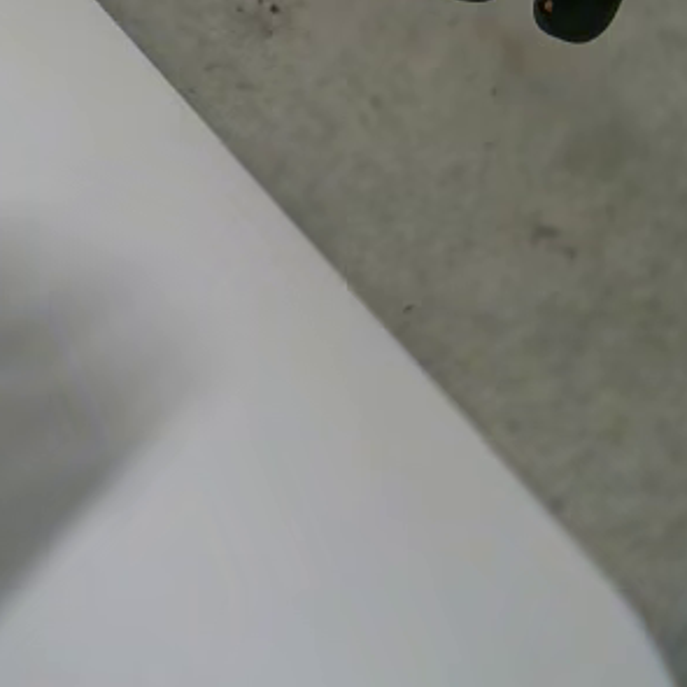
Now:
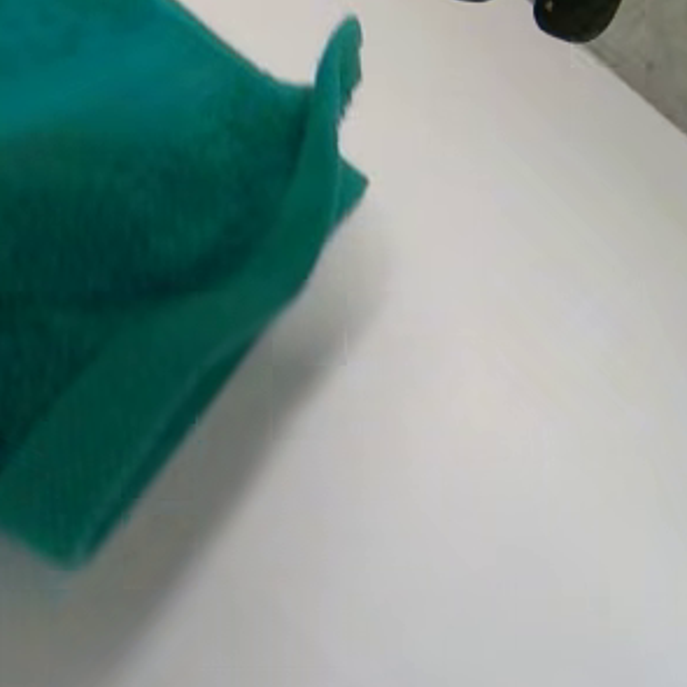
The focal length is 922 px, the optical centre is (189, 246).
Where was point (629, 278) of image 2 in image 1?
[352, 631]
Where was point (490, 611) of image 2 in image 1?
out of view
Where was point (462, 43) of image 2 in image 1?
[196, 270]
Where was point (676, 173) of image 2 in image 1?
[424, 442]
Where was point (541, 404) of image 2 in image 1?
out of view
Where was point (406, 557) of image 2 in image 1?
out of view
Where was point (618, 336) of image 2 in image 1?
out of view
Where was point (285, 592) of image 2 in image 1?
out of view
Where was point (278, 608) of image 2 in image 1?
out of view
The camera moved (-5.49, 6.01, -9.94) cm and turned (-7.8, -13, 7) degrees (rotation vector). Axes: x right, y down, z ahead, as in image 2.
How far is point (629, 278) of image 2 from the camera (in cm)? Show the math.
In image 1: (352, 631)
Lens distortion: small
With the camera's turn undone = (352, 631) rotated by (7.8, 13, -7) degrees = (608, 477)
Disparity in y = 477 - 278 = 199 px
Pixels from centre = 477 - 246 = 231 px
Depth = (focal length × move down - pixels from centre × move ahead) / disparity = (922 × 6.01 - 231 × (-9.94)) / 199 = (5541.22 - (-2296.14)) / 199 = 7837.36 / 199 = 39.4 cm
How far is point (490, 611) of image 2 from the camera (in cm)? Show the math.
In image 1: out of view, so can't triangulate
Estimated depth ≈ 21.8 cm
